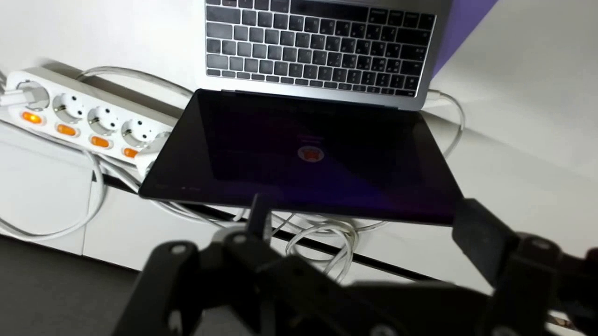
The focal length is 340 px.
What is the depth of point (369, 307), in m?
0.076
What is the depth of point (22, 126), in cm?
48.4
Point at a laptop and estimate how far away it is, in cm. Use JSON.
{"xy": [343, 50], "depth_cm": 43.1}
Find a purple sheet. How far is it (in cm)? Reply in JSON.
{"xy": [464, 24], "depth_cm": 42.7}
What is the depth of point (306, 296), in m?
0.082
